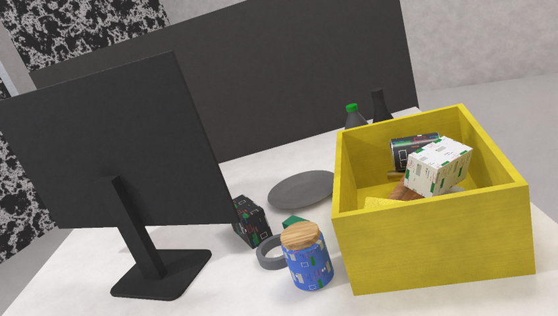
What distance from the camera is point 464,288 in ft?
2.262

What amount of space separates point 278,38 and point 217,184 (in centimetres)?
78.8

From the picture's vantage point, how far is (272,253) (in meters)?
0.947

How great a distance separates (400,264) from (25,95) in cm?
83.6

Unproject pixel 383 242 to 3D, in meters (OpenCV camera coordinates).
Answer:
(0.175, 0.142, 0.690)

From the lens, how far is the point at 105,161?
2.905 feet

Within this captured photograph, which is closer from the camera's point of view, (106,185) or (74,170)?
(106,185)

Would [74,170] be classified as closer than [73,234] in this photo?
Yes

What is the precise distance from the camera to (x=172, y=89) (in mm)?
727

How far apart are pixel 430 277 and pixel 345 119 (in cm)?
89.8

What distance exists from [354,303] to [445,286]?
0.522 feet

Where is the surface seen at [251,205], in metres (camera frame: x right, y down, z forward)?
(-0.069, 0.116, 1.008)

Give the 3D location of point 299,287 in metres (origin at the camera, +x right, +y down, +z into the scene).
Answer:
(0.040, 0.251, 0.798)

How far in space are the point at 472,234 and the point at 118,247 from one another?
0.966m

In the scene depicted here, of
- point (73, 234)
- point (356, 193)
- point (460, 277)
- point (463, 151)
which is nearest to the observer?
point (460, 277)

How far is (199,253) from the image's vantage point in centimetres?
102.4

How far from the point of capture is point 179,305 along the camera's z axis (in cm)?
87.4

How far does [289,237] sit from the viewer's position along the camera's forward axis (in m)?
0.778

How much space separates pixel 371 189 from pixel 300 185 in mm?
227

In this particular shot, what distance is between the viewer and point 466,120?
0.885m

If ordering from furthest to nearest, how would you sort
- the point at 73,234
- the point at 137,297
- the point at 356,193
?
the point at 73,234, the point at 356,193, the point at 137,297

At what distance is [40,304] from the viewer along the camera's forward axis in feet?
3.443
